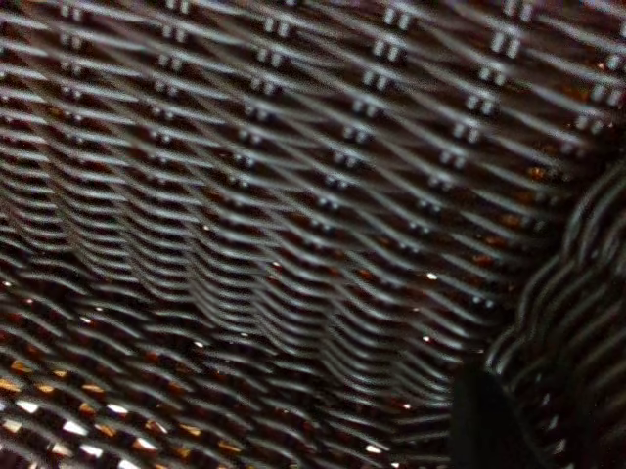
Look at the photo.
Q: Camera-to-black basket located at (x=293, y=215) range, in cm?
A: about 16.8 centimeters
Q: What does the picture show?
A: A close, dim view of dark woven wicker, likely the inside of a basket, with light coming through gaps in the weave and a dark pointed shape at the lower right.
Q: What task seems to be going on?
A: The gripper seems to be reaching into a woven container, but the exact task isn't clear.
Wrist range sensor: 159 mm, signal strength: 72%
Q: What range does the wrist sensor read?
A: The wrist range sensor reads 159 mm.
